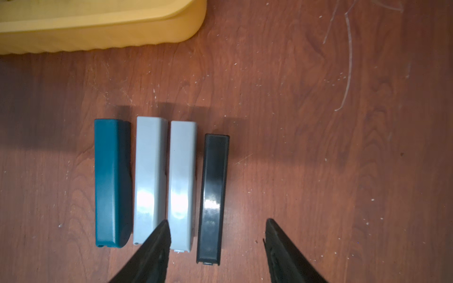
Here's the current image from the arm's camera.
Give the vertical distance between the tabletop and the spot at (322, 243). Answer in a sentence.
It's 0.0 cm up.
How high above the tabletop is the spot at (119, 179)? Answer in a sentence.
Its height is 2.3 cm.
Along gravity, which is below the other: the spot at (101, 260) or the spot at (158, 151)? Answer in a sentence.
It's the spot at (101, 260).
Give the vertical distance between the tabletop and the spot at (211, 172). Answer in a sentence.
It's 3.6 cm up.
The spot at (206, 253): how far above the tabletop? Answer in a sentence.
It's 3.2 cm up.
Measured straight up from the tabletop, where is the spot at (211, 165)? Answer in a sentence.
It's 3.7 cm up.
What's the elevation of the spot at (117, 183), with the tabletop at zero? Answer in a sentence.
Its height is 2.5 cm.
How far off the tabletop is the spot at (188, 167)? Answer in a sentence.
Its height is 3.6 cm.
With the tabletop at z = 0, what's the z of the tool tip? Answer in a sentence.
The drop is 10.7 cm.
